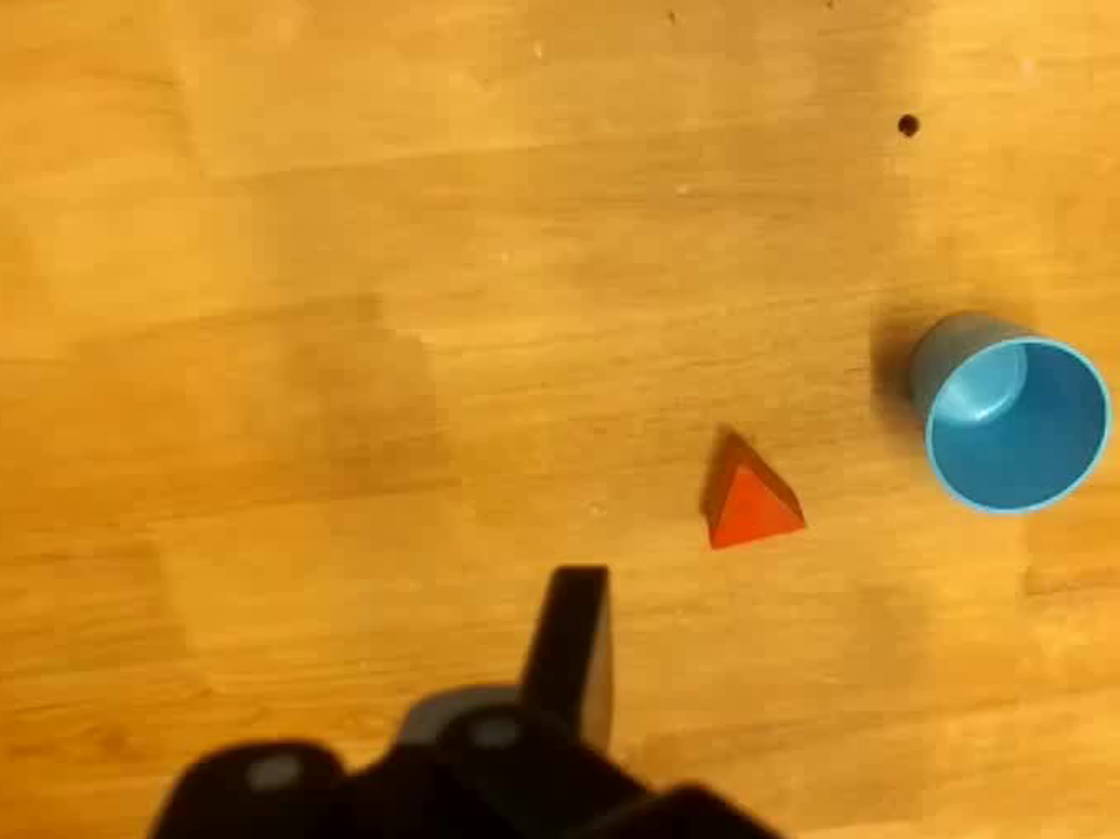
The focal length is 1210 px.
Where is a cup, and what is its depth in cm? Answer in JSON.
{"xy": [1013, 403], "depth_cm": 58.3}
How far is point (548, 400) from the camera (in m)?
0.57
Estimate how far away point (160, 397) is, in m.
0.56
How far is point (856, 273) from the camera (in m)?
0.56
